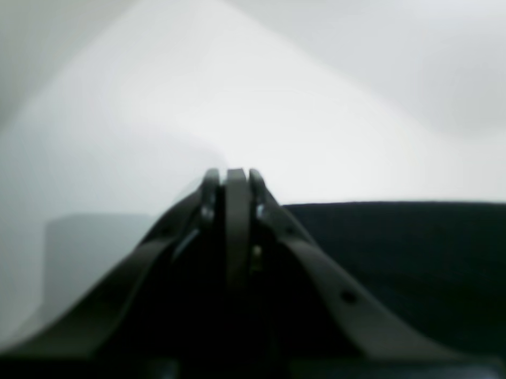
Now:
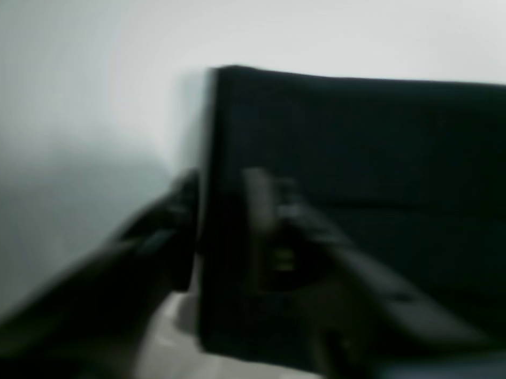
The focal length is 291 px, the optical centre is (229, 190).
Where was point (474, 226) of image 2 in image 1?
out of view
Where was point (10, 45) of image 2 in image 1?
out of view
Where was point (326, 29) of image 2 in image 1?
out of view
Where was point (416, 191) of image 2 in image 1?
out of view
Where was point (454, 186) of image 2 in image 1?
out of view
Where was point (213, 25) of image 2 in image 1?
out of view
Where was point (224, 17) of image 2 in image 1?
out of view
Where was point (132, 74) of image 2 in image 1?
out of view
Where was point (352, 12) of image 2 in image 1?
out of view
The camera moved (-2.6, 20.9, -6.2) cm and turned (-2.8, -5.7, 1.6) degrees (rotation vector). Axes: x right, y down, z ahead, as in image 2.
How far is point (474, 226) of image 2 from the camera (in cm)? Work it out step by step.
Same point in image 1: out of view, so can't triangulate
Depth by eye ≈ 14.4 cm
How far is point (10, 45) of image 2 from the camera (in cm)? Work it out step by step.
Same point in image 1: out of view, so can't triangulate
Depth by eye ≈ 21.4 cm
